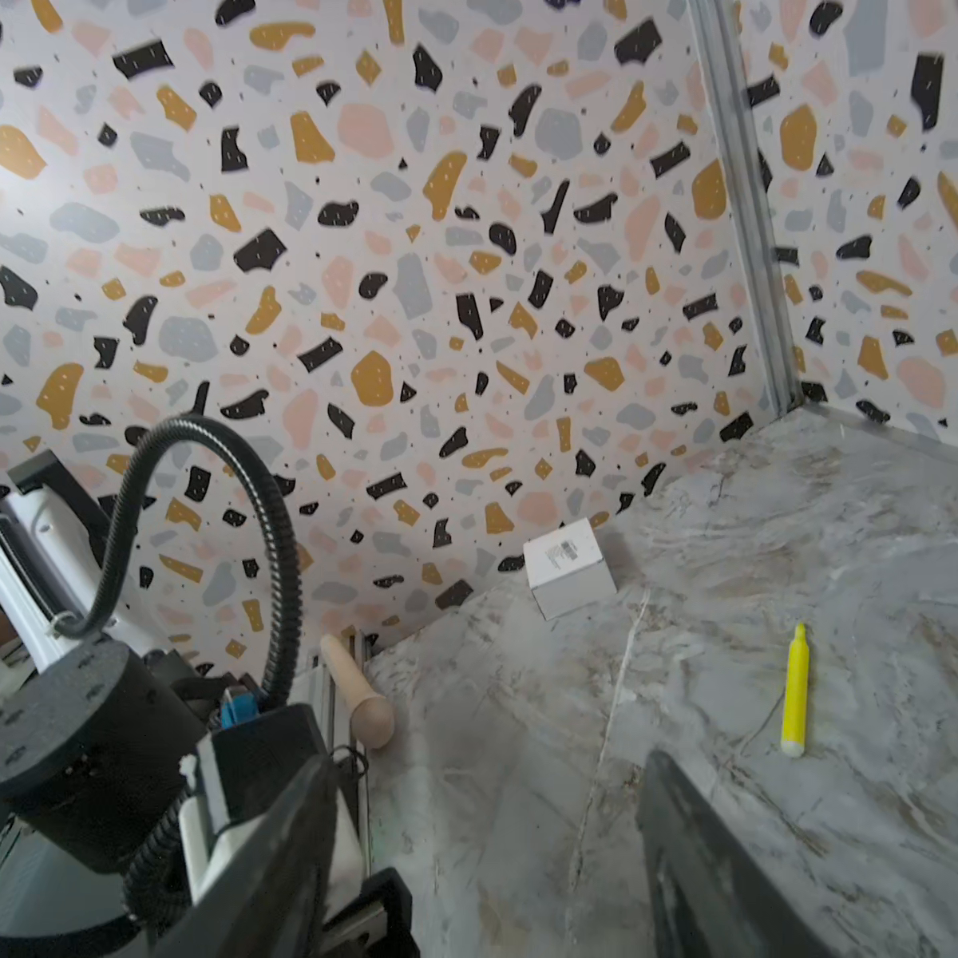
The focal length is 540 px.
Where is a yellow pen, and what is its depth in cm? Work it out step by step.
Position in the image: (795, 713)
Endpoints: (792, 757), (798, 624)
Size in the image = √((798 − 792)² + (757 − 624)²) = 133 px
Actual size ≈ 11.4 cm
Depth = focal length × actual size ÷ size in the image = 540 × 11.4 ÷ 133 = 46.3 cm
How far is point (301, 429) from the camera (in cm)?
69.0
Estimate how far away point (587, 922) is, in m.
0.381
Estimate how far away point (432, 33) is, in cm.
59.2
